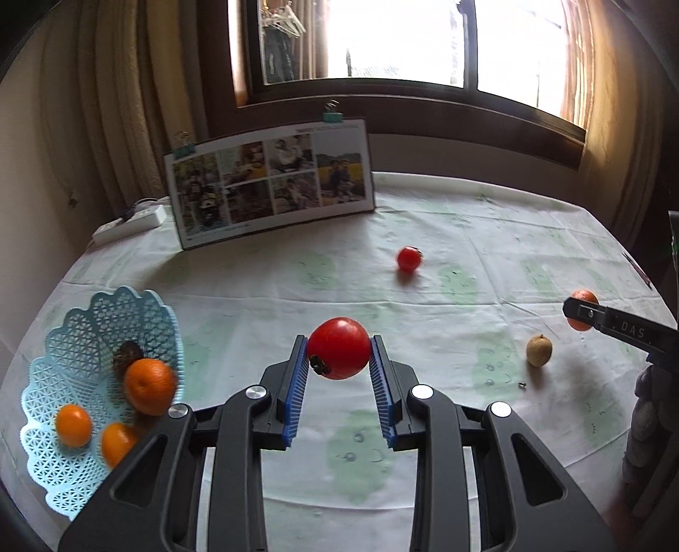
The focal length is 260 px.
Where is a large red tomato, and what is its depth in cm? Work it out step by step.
Position in the image: (340, 346)
Edge pixels: (310, 365), (367, 333)
Span in pixels = √((367 − 310)² + (365 − 333)²) = 65 px
Actual span ≈ 2.9 cm
Depth = focal length × actual span / span in pixels = 260 × 2.9 / 65 = 11.6 cm
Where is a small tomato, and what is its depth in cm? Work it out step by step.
Position in the image: (408, 258)
Edge pixels: (403, 271), (414, 247)
Span in pixels = √((414 − 403)² + (271 − 247)²) = 26 px
Actual span ≈ 2.8 cm
Depth = focal length × actual span / span in pixels = 260 × 2.8 / 26 = 28.0 cm
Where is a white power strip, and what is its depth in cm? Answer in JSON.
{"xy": [130, 223], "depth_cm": 37.9}
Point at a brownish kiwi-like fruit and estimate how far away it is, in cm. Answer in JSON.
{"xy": [539, 349], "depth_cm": 16.3}
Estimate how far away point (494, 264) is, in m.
0.28
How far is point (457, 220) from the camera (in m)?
0.35
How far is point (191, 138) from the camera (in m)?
0.61
